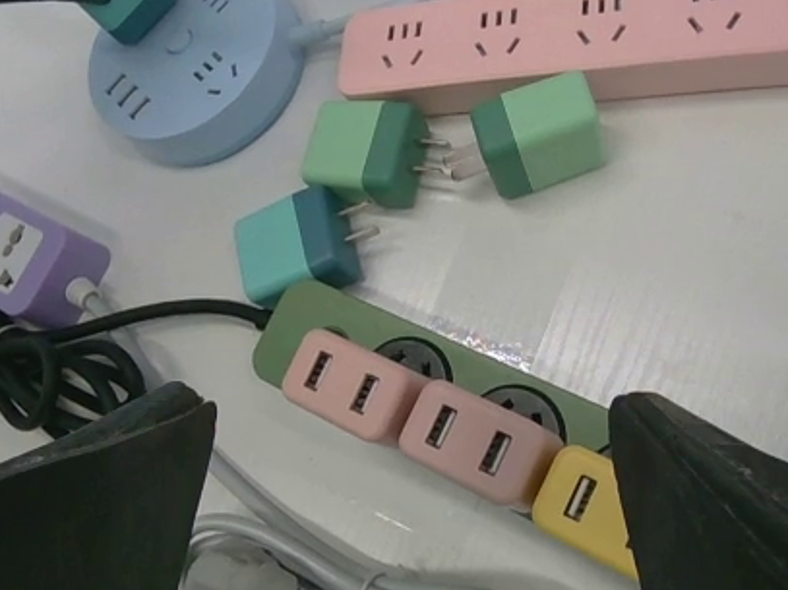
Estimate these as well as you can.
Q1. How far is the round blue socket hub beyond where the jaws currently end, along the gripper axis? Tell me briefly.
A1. 0.229 m along the approach axis.

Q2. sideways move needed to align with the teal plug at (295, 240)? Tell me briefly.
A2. Roughly 0.050 m to the left for the teal plug at (295, 240).

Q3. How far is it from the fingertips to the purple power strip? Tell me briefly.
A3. 0.297 m from the fingertips.

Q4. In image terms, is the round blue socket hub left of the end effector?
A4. Yes

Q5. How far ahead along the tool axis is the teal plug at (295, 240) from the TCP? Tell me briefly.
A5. 0.144 m from the fingertips.

